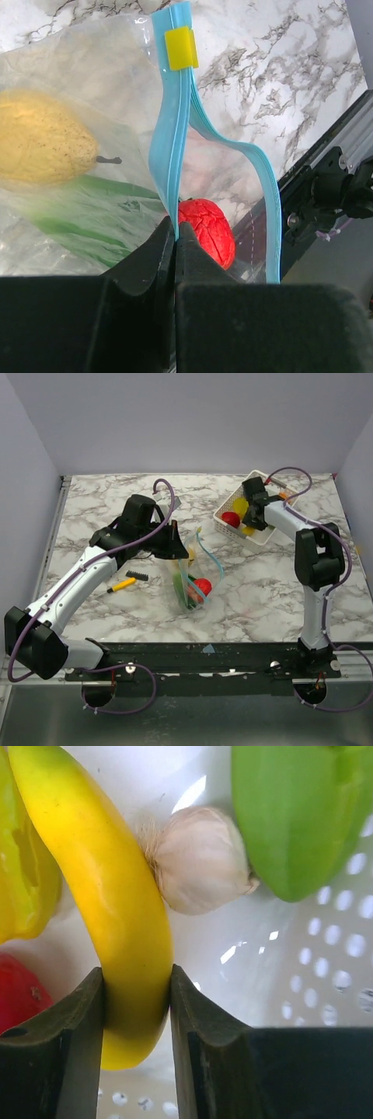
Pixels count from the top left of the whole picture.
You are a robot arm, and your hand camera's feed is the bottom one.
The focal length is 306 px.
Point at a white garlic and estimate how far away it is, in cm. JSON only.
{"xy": [201, 858], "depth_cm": 11.7}
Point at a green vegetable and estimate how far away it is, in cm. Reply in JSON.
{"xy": [298, 816], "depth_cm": 11.1}
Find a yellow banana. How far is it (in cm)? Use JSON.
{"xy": [104, 885], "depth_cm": 10.8}
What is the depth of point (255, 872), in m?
0.131
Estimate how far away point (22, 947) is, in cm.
17.8
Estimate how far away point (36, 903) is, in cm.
13.2
